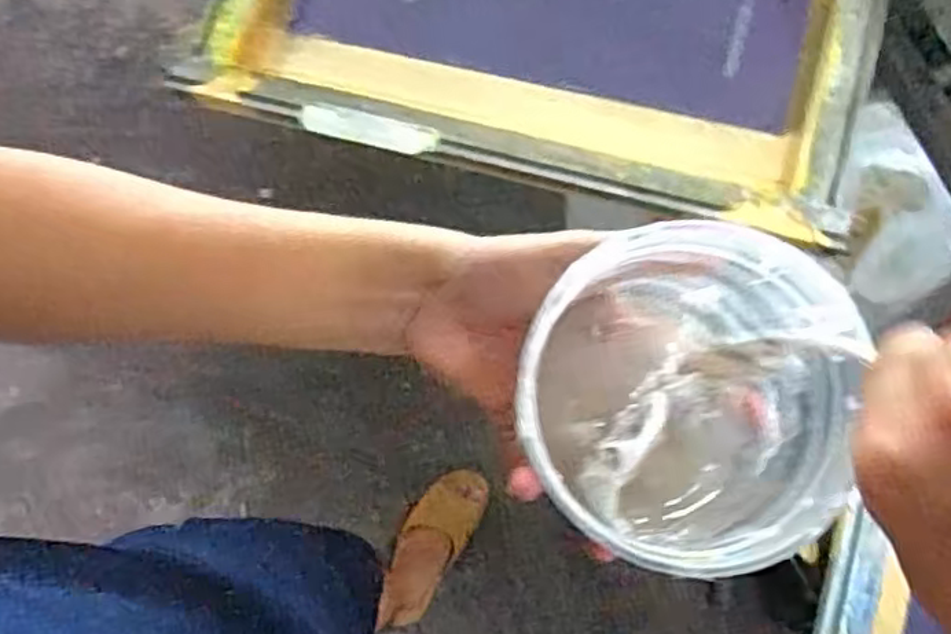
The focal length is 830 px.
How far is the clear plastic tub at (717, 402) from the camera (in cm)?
34.2
